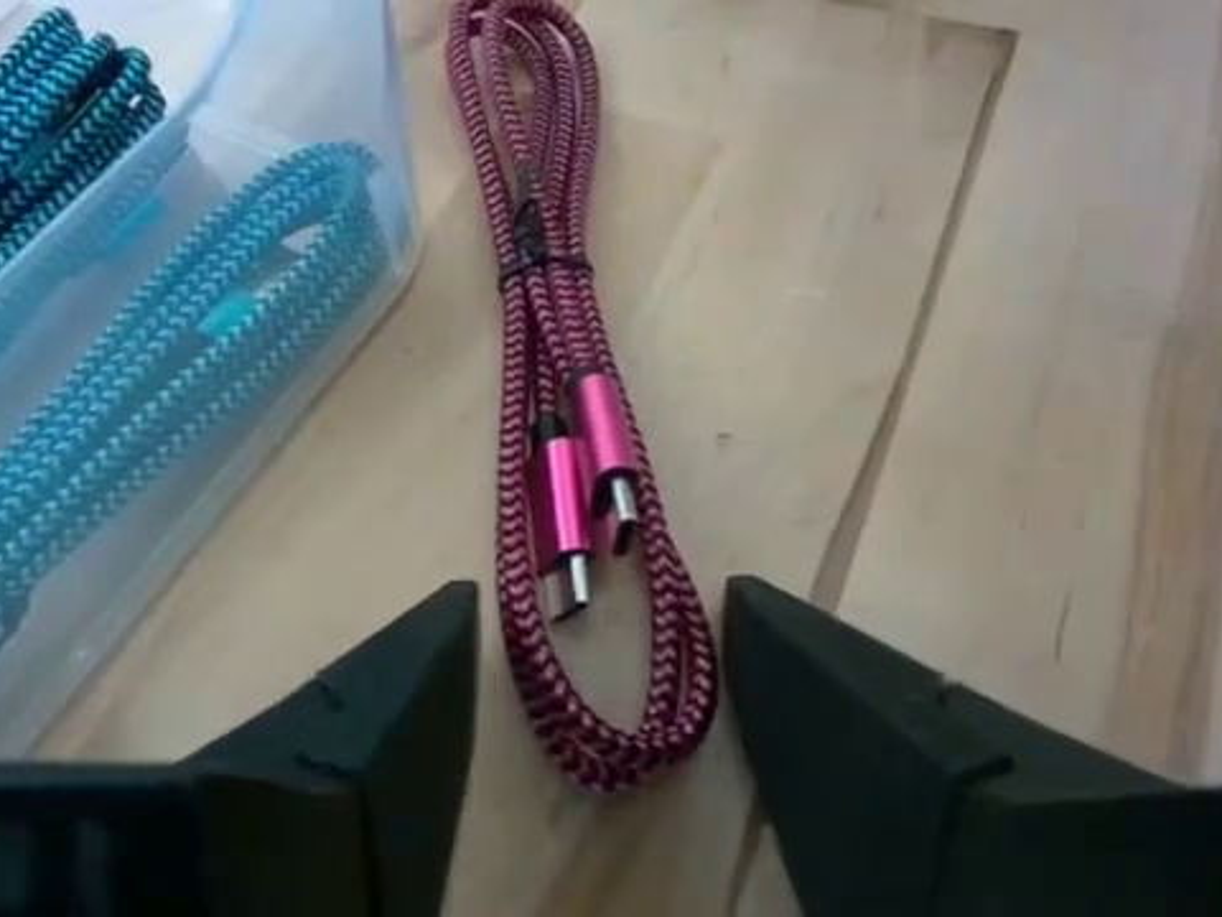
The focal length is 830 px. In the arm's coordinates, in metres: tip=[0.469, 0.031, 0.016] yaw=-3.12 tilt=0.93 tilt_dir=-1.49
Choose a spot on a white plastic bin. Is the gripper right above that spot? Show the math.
White plastic bin: pixel (273, 67)
Spot straight below the gripper: (597, 610)
Offset right in the image ≈ -0.062 m
Offset up in the image ≈ 0.123 m
Image right, in the arm's axes = (cos(yaw), sin(yaw)) = (cos(-3.12), sin(-3.12)) = (-1.000, -0.022)
Image up, in the arm's axes = (-sin(yaw), cos(yaw)) = (0.022, -1.000)
Move = offset right × image right + offset up × image up = -0.062 × (-1.000, -0.022) + 0.123 × (0.022, -1.000) = (0.065, -0.122) m
New position = tip + move = (0.469, 0.031) + (0.065, -0.122) = (0.534, -0.091) m
Length of the move = √(0.065² + (-0.122)²) = 0.138 m
Lined up (within 0.02 m)? 0.138 ≥ 0.02, so no
